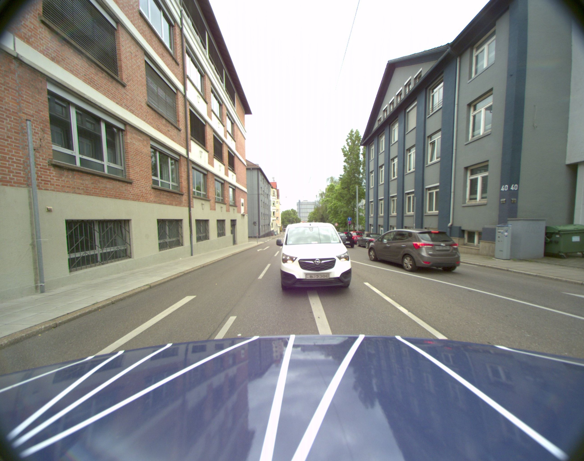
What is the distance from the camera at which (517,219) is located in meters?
10.0

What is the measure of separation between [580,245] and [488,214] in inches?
129

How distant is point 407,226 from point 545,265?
34.6 ft

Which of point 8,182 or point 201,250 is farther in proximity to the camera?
point 201,250

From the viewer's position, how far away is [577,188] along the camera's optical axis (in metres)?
9.50

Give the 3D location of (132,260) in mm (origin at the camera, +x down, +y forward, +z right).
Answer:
(1108, 8245, -6442)

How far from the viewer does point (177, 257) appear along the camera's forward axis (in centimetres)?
1139

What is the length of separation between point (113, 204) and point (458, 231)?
58.3 feet

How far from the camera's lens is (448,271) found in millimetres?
6071

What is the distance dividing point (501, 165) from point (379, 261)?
8.13 m

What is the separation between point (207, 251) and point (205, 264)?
501 cm

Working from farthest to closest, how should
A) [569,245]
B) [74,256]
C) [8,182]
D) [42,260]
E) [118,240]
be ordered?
[569,245], [118,240], [74,256], [42,260], [8,182]

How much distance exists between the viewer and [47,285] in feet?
17.7

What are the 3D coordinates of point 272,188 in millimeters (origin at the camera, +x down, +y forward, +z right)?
(-13620, 62420, -6387)

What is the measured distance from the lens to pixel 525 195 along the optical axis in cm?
988

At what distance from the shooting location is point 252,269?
9166 mm

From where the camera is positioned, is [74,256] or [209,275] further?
[209,275]

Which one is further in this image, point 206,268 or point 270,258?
point 270,258

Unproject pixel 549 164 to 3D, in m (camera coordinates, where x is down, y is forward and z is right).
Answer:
(-3.24, 9.78, 12.24)

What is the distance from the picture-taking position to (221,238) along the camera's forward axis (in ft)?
60.3

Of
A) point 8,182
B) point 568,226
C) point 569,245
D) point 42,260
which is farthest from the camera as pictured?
point 568,226

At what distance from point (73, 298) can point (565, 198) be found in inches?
772

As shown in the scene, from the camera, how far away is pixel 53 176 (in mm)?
5577
